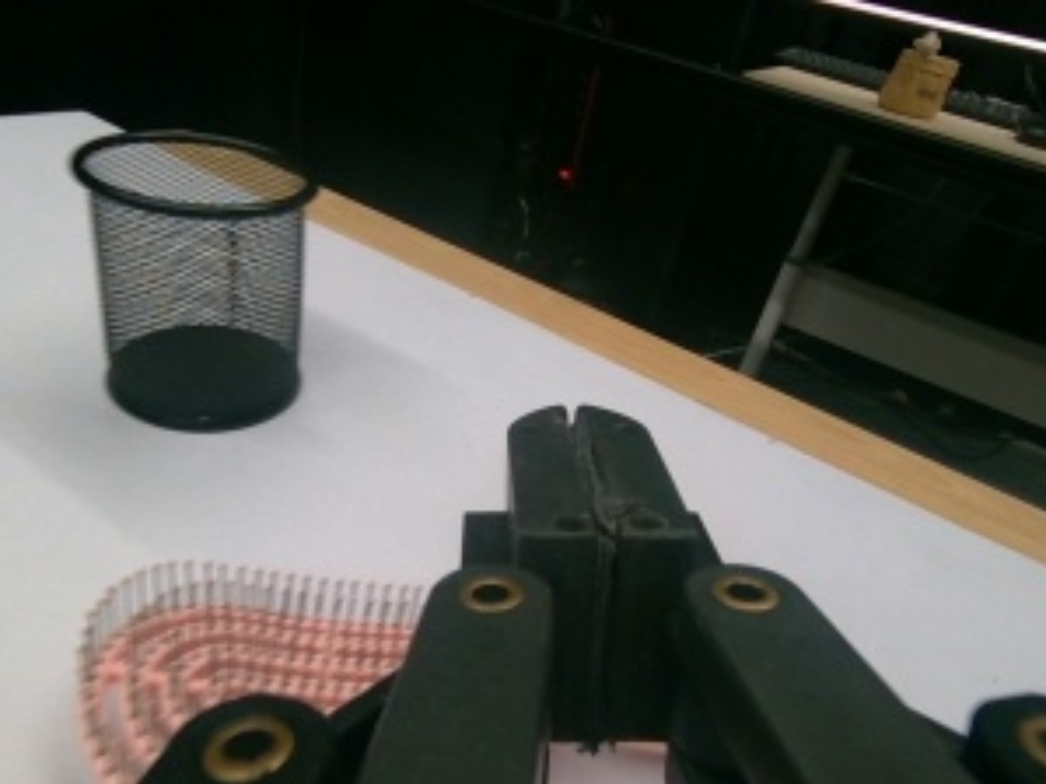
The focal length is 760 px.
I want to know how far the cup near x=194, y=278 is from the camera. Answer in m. approximately 0.281m
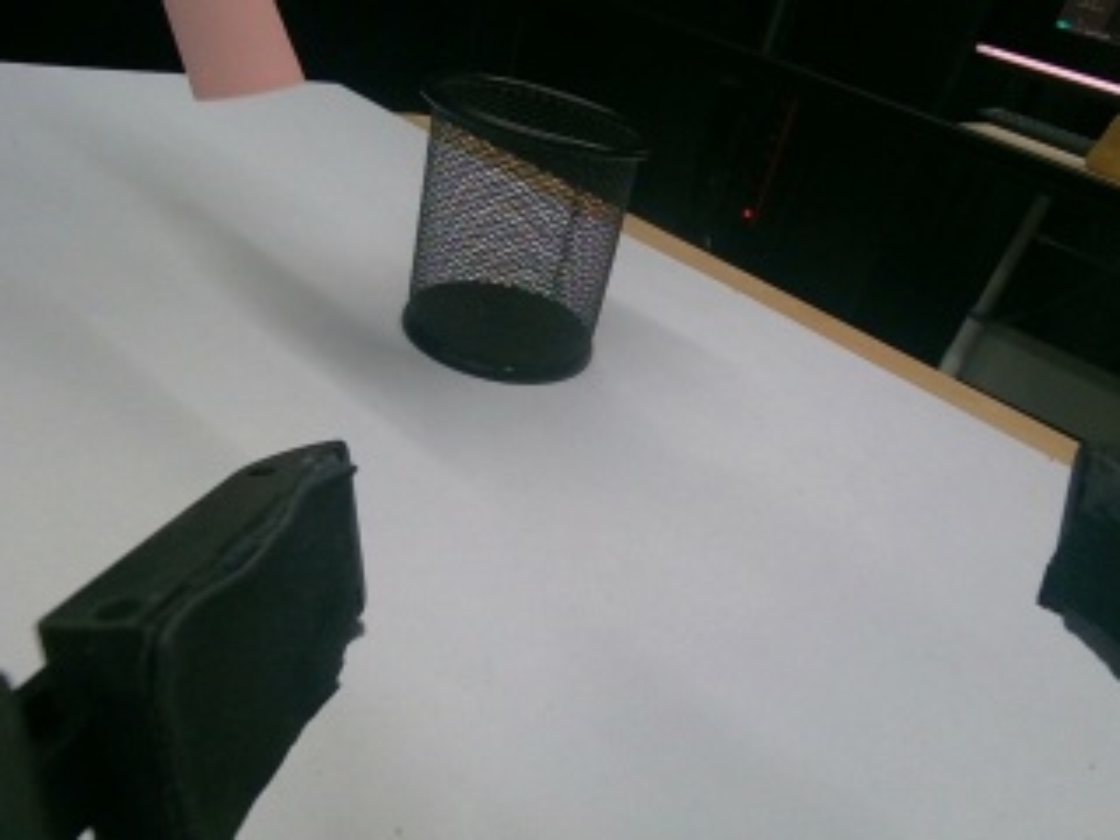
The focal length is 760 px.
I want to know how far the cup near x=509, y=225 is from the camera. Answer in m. approximately 0.275m
